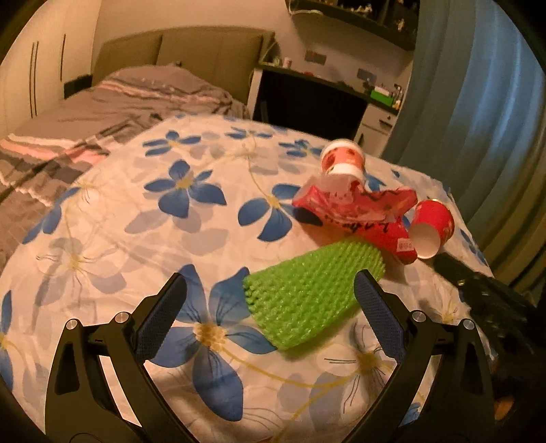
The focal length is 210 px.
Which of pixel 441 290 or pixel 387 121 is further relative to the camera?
pixel 387 121

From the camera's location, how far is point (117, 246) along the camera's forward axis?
5.85 inches

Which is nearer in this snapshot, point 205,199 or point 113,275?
point 113,275

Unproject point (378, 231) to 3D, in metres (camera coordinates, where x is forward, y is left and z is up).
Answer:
(0.166, -0.096, -0.012)

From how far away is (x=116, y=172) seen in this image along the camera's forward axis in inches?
8.74

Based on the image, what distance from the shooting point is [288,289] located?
132mm

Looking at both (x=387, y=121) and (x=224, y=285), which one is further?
(x=387, y=121)

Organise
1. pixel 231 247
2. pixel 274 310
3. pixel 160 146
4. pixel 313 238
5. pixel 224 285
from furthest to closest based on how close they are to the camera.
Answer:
pixel 160 146 > pixel 313 238 > pixel 231 247 > pixel 224 285 > pixel 274 310

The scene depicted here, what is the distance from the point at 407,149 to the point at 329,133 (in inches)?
22.43

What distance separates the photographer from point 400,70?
1199mm

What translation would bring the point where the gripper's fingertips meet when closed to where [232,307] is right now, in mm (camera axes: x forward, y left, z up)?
(9, 27, -31)

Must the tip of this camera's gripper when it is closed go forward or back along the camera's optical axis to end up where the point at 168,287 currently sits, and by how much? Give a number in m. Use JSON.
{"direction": "back", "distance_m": 0.040}

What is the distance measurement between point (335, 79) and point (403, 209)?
5.740ft

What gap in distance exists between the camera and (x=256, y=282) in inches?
5.29

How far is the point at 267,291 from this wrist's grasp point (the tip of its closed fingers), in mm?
13

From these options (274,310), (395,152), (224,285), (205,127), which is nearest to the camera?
(274,310)

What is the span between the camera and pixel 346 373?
0.112m

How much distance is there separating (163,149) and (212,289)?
253 mm

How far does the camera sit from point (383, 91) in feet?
3.920

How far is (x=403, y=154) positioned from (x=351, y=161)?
3.163 ft

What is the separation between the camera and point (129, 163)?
0.801ft

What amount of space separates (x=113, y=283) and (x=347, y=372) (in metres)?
0.190

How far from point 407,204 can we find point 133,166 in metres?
0.335

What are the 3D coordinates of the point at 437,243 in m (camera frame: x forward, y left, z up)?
(0.197, -0.210, -0.033)

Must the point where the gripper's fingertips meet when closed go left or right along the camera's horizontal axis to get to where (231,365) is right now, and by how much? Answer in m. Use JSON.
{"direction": "left", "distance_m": 0.025}

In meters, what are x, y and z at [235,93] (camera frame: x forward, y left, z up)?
(1.289, 0.252, 0.883)

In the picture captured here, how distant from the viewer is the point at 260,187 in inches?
10.34
